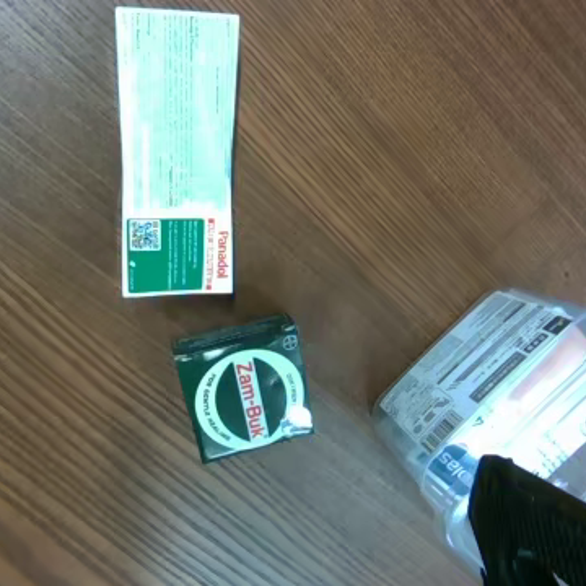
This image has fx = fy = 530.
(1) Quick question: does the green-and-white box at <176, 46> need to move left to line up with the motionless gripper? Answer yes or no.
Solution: no
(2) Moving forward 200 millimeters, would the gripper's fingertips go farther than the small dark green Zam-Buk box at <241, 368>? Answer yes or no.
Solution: yes
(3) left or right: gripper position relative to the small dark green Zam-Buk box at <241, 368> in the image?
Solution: left
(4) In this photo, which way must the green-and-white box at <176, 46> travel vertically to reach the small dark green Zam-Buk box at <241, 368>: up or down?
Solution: down
